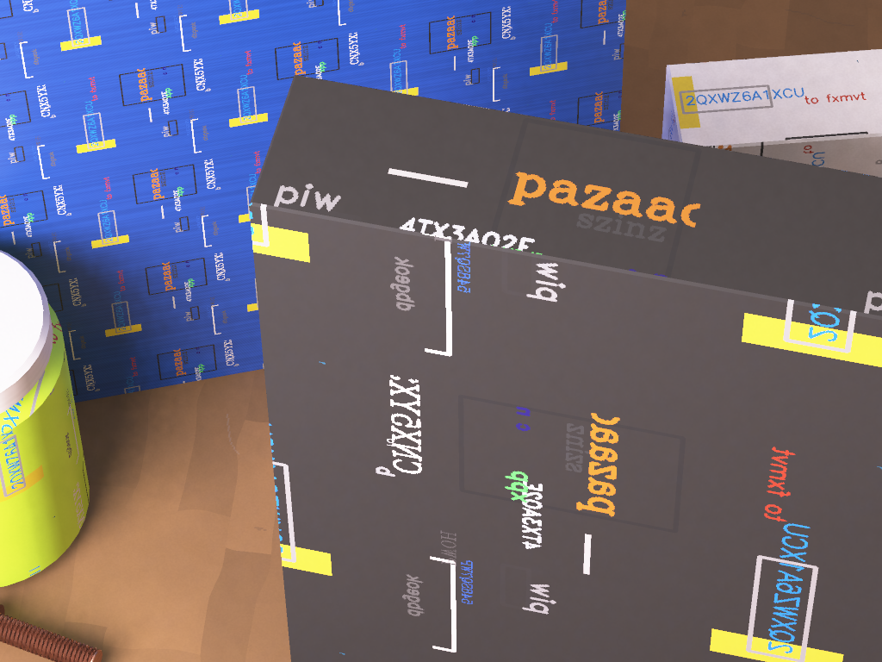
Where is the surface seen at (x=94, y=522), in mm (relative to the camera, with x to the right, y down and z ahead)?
(-128, 71, 1232)

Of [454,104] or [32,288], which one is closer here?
[454,104]

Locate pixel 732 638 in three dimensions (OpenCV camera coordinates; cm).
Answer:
(9.7, 10.2, 110.6)

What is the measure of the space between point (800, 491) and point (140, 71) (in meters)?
0.269

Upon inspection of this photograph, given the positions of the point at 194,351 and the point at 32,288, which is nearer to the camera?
the point at 32,288

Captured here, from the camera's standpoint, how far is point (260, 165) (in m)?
1.175

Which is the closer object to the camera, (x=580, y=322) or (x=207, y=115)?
(x=580, y=322)

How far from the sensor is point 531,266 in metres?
0.971

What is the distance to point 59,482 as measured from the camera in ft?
3.894

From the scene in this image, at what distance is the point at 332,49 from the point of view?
3.721ft

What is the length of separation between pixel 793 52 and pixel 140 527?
34.3cm

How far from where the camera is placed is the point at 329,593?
1.145 meters

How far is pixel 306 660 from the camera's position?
3.889 ft

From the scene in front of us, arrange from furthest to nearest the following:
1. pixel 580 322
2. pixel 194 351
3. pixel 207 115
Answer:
pixel 194 351 → pixel 207 115 → pixel 580 322

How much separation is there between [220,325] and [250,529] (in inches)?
3.06

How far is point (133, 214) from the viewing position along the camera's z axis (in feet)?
3.876

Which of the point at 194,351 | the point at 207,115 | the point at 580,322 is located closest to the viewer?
the point at 580,322

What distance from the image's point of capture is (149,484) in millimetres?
1242

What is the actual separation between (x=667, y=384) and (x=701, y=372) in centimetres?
1.3

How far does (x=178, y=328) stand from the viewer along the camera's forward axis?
1.240 meters

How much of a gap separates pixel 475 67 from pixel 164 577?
0.222m

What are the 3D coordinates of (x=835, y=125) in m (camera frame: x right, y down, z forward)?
(0.130, -0.068, 1.101)

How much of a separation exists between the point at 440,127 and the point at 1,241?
0.242m
